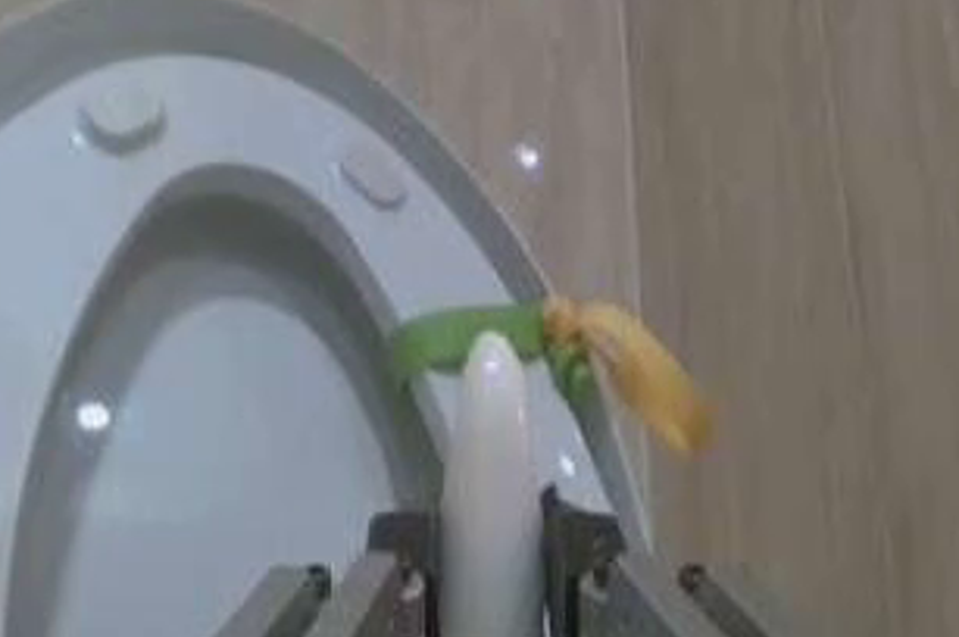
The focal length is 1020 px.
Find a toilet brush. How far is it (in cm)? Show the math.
Position in the image: (491, 494)
Opposite edges: (441, 495), (538, 499)
Size in pixels = √((538 − 441)² + (499 − 495)²) = 97 px
True size ≈ 1.8 cm
Distance from the camera = focal length × true size / size in pixels = 1020 × 1.8 / 97 = 18.9 cm
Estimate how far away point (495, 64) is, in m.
1.009
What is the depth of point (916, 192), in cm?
74.8
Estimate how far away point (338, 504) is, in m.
0.503
